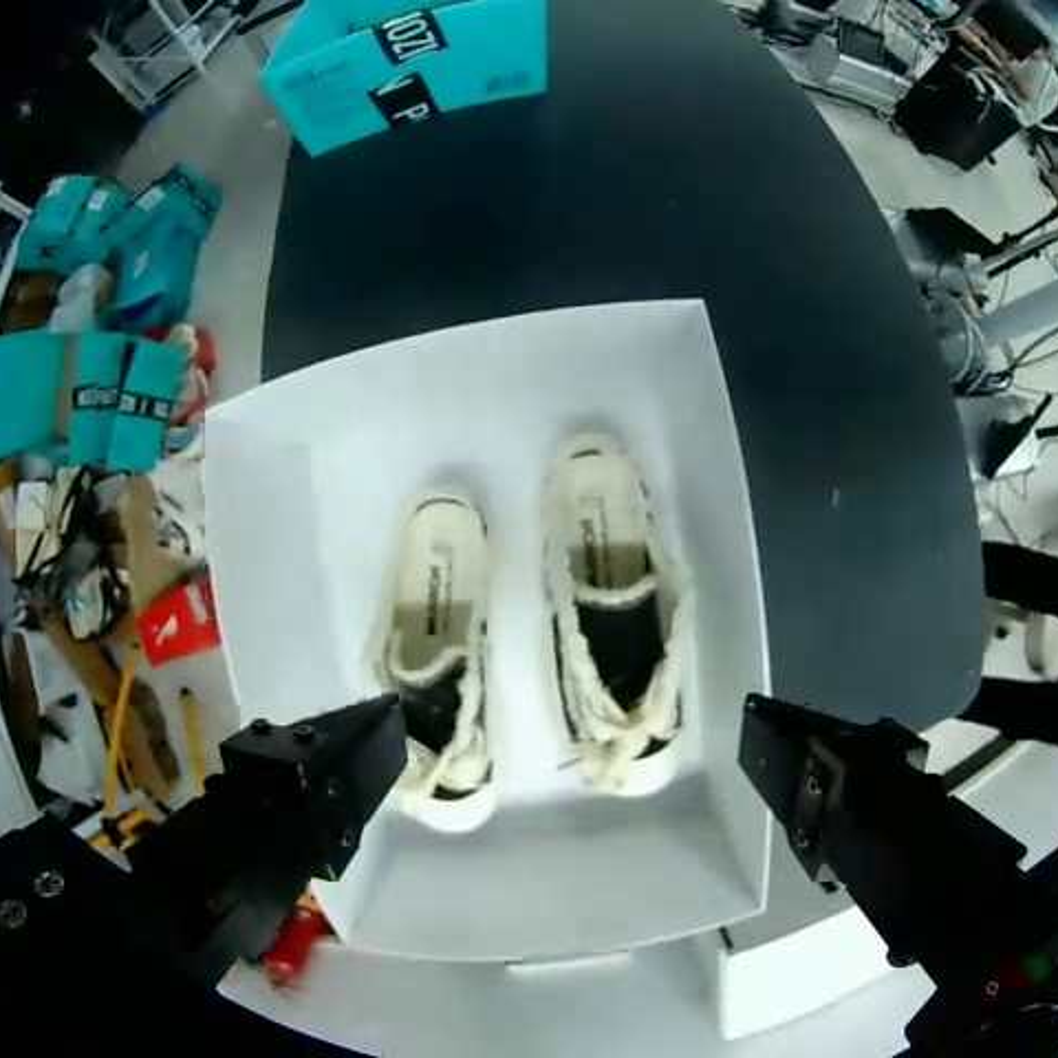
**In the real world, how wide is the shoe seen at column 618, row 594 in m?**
approximately 0.08 metres

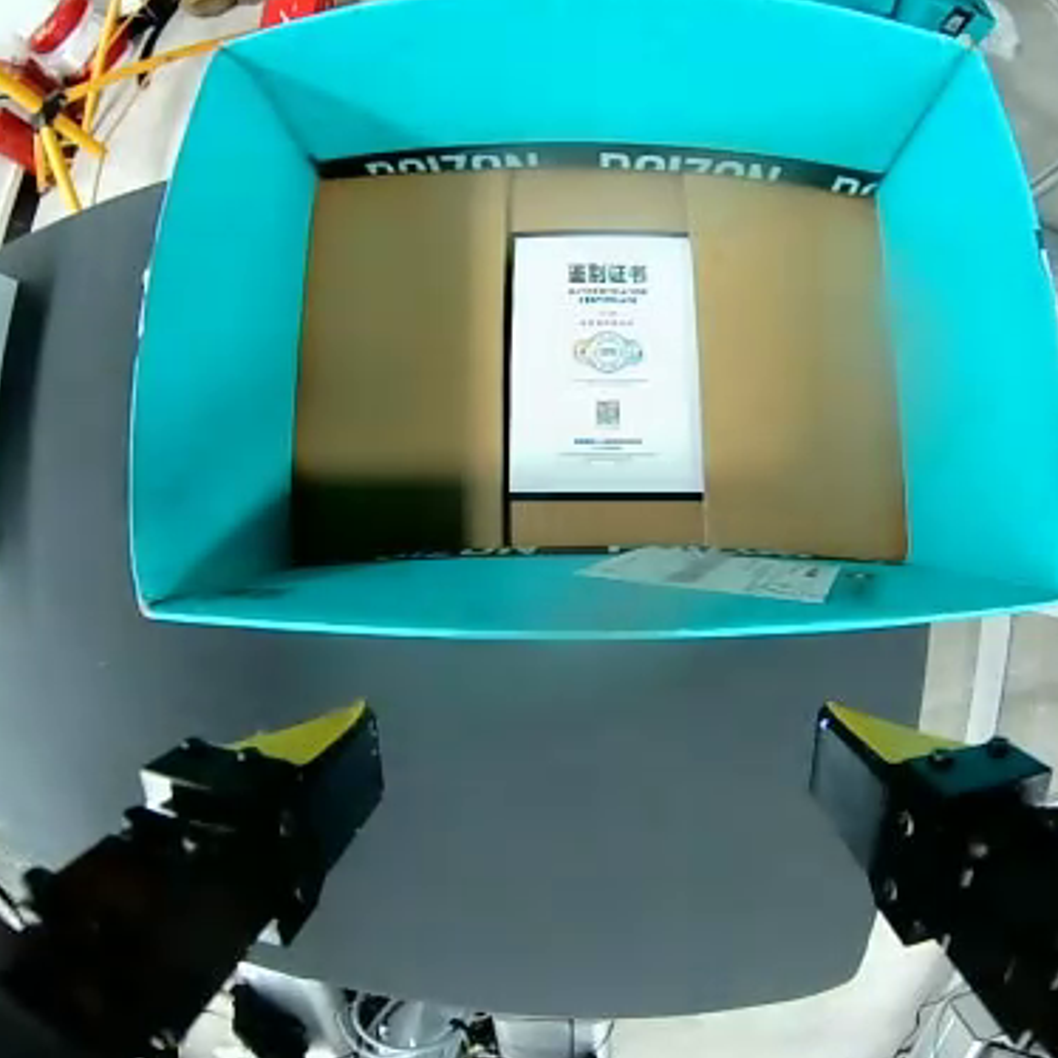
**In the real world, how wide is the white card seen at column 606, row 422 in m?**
approximately 0.11 metres

